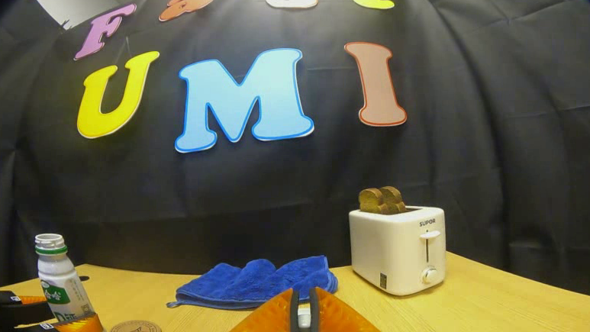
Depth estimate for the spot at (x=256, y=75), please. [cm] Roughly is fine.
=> 67 centimeters
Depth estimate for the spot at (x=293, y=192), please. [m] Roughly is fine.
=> 0.62 meters
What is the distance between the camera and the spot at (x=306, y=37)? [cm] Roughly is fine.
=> 73 centimeters
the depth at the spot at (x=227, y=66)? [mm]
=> 680 millimeters
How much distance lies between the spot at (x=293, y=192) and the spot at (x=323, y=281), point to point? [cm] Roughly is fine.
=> 27 centimeters
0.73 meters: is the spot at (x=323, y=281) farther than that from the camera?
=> no
